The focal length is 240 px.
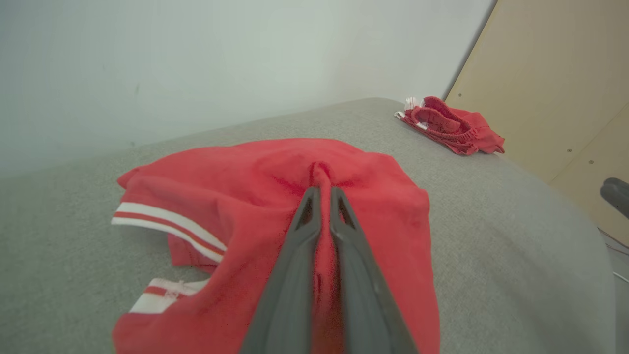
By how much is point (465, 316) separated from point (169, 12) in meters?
0.508

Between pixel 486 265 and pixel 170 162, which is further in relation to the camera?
pixel 486 265

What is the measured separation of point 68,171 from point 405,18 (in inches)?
32.87

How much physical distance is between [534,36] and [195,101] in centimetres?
112.1

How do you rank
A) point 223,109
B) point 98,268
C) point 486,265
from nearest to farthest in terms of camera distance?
1. point 98,268
2. point 486,265
3. point 223,109

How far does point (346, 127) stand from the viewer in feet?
1.212

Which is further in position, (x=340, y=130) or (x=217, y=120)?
(x=217, y=120)

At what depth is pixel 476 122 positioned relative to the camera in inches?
15.83

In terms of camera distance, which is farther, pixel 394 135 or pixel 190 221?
pixel 394 135

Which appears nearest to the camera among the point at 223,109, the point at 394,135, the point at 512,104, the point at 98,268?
the point at 98,268

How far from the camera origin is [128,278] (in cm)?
13.5

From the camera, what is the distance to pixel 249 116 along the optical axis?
0.534m

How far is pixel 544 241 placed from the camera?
0.271 meters

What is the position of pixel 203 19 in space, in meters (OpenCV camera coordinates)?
(-0.179, -0.265, 0.368)

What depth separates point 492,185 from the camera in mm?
340

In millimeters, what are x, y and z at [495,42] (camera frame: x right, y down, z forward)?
(717, -571, 913)

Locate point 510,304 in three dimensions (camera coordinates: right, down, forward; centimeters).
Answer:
(16.4, 10.0, 19.3)

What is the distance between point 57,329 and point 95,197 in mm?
98

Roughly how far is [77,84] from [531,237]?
0.621 m

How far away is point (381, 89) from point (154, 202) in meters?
0.813

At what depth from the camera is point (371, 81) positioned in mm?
751

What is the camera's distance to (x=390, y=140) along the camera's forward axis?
1.191 feet

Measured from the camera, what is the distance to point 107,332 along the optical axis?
0.372ft
